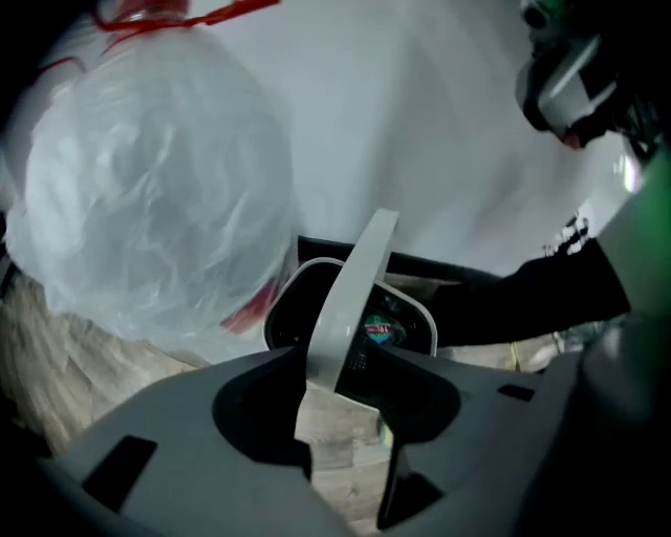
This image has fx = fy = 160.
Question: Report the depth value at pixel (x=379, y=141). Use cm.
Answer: Somewhere near 22.2 cm.

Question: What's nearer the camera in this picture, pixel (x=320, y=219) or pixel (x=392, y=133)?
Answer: Pretty sure it's pixel (x=392, y=133).

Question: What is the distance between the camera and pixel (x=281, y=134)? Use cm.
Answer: That's 21.6 cm.

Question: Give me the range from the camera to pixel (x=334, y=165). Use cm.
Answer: Depth: 26.5 cm.

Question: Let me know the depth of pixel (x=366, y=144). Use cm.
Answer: The depth is 22.9 cm.

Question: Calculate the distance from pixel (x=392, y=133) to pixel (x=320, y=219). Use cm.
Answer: Roughly 23.3 cm.

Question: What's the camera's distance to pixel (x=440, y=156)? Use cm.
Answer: It's about 21.8 cm away.

